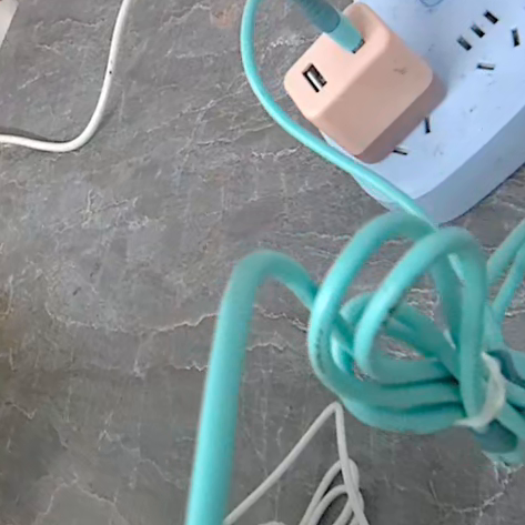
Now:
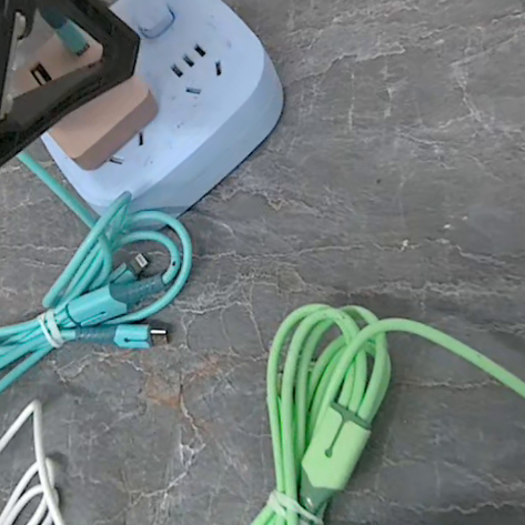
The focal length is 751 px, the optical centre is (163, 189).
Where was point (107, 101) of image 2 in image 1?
[387, 88]
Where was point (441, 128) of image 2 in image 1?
out of view
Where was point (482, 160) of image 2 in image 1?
out of view
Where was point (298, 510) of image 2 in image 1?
out of view
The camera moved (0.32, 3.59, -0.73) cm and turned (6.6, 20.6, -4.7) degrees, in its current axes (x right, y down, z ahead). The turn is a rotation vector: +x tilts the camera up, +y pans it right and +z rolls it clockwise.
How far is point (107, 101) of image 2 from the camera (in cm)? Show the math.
Match in image 1: (387, 88)
Lens distortion: small, but non-square pixels can throw off triangulation
Depth by eye ≈ 30.3 cm
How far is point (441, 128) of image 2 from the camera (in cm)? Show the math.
Match in image 1: out of view, so can't triangulate
Depth by eye ≈ 29.3 cm
